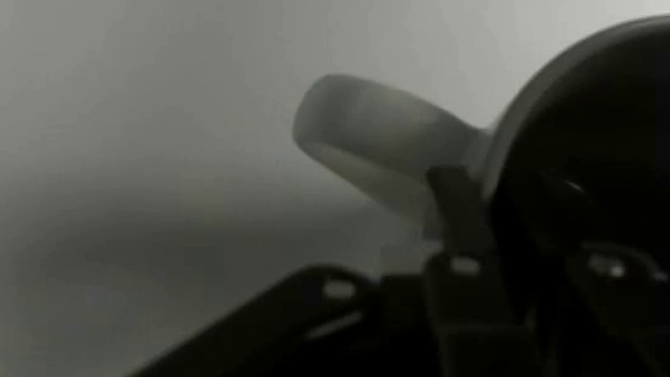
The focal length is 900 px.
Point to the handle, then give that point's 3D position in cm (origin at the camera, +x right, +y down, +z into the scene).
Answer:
(384, 124), at (1.1, -1.5, 20.5)

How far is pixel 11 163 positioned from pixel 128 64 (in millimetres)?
45

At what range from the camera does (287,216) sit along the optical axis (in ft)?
0.907

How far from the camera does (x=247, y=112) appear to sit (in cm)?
27.7

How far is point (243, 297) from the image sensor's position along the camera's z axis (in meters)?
0.272

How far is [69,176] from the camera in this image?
0.268 metres

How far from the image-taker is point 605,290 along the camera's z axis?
123mm

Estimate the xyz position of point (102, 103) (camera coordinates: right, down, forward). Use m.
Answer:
(-0.071, -0.026, 0.271)

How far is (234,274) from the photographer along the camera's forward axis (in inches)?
10.72

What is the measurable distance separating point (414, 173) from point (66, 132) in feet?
0.391

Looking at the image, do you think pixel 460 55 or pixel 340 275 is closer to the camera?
pixel 340 275

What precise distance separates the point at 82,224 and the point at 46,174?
0.060 ft

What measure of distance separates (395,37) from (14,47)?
0.118 m

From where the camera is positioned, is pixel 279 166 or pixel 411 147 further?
pixel 279 166

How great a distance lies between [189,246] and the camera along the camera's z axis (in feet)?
0.890

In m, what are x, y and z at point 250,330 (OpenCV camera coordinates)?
(-0.010, 0.018, 0.113)

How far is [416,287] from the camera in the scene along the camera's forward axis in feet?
0.433

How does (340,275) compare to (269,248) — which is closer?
(340,275)
